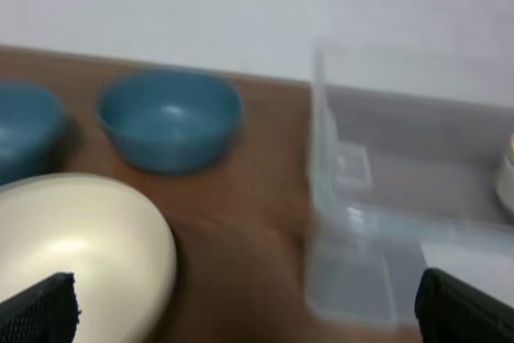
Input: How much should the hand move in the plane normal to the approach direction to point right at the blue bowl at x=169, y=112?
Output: Left by 9.5 cm, down by 8.2 cm.
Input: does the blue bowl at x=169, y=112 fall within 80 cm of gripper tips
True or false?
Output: True.
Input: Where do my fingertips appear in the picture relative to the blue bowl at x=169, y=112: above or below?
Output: Below.
